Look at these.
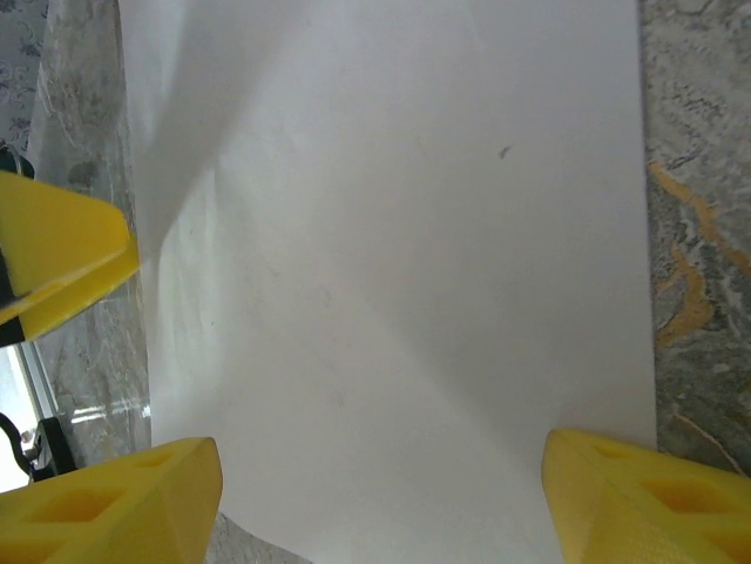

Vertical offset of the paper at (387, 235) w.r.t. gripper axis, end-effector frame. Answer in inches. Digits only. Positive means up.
1.2
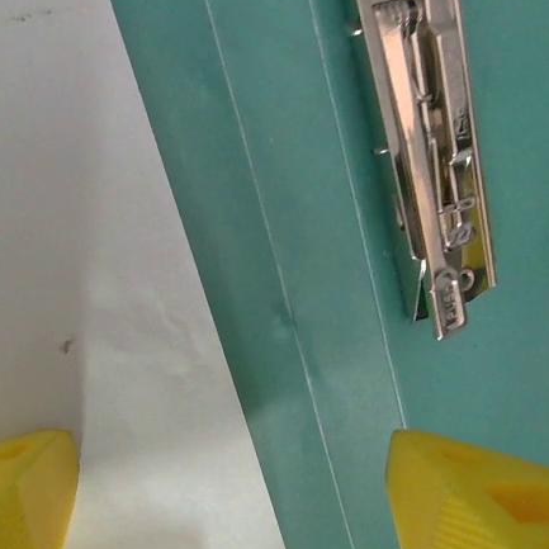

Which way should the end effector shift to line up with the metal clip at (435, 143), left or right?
right
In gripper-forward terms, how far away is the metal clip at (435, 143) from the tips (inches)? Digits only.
1.6
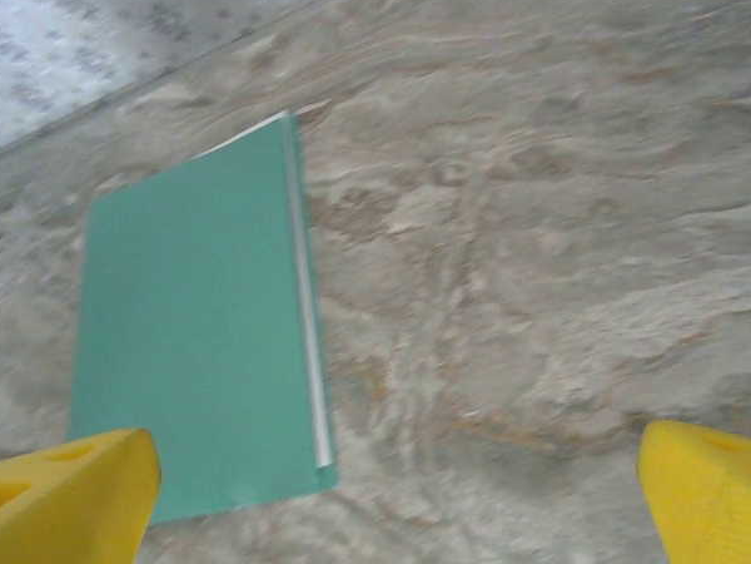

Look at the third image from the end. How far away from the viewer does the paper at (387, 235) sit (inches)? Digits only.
4.8
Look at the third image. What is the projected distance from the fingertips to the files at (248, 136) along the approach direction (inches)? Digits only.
15.1
